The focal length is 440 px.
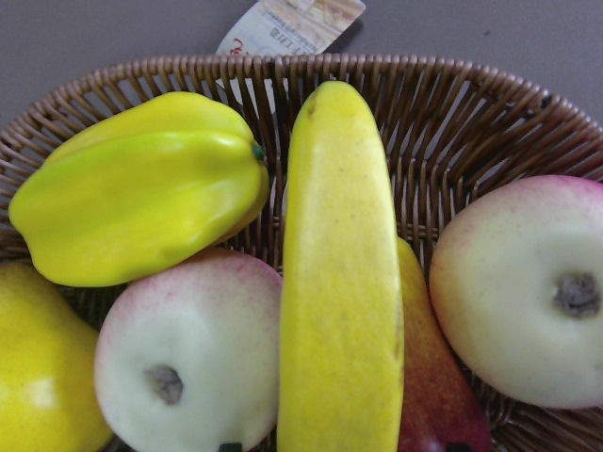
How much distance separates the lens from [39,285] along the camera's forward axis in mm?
189

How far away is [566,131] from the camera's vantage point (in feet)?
0.543

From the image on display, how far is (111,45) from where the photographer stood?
0.721 feet

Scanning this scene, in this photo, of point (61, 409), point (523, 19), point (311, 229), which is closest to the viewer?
point (311, 229)

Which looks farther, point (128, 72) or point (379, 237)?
point (128, 72)

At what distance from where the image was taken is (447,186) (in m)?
0.203

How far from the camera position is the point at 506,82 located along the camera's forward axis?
16.4 cm

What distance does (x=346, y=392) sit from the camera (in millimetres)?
125

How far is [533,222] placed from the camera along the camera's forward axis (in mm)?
135

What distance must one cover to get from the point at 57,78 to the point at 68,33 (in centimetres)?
2.4

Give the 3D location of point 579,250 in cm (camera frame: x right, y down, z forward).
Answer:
(8.2, 0.8, 12.8)

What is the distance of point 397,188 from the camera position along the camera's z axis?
0.205 metres

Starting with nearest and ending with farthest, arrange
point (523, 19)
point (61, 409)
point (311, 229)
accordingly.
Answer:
point (311, 229) < point (61, 409) < point (523, 19)

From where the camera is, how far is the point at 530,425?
20.2cm

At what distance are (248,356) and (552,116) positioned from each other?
14.2 cm

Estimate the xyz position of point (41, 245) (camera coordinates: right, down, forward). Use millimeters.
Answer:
(-99, 8, 166)

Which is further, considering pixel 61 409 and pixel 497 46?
pixel 497 46

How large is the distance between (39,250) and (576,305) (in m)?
0.187

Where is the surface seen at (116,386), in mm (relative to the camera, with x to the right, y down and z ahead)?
(-64, 55, 149)

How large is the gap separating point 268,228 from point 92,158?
0.087 metres

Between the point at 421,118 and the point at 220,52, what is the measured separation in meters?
0.101

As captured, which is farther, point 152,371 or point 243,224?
point 243,224

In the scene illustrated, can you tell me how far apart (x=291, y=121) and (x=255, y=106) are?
0.055 feet
